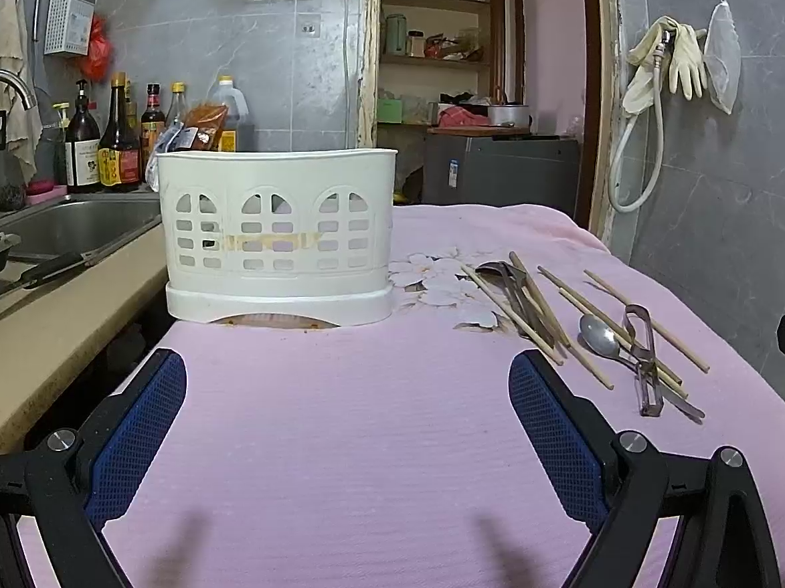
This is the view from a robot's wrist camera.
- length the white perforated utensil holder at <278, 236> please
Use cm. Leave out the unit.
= 17.6
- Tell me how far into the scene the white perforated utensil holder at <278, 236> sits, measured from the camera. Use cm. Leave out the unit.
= 28.6
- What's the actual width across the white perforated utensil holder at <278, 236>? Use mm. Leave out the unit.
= 116
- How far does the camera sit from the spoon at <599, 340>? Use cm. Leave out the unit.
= 25.9
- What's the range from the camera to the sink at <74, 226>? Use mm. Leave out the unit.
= 727
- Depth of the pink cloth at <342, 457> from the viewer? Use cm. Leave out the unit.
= 17.1
